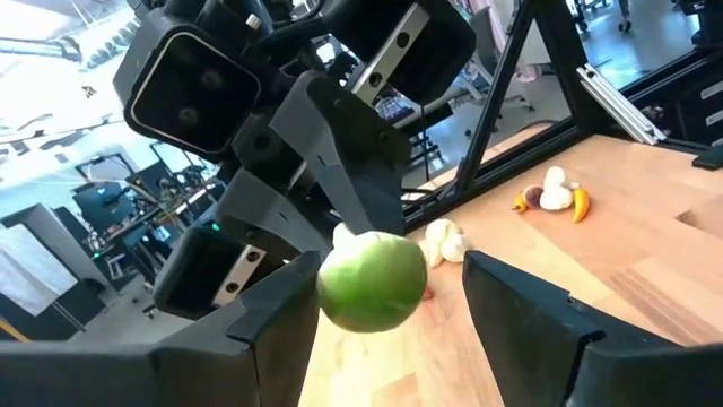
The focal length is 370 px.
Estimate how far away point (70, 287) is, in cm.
453.1
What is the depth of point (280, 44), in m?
0.17
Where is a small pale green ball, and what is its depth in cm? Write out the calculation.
Location: (373, 282)
Endpoints: (319, 271), (424, 294)
Size in the image = sqrt((424 - 319)^2 + (294 - 271)^2) = 107 px
Real size ≈ 2.8 cm
Distance = focal length * real size / size in the image = 370 * 2.8 / 107 = 9.7 cm
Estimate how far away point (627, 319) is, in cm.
27.9
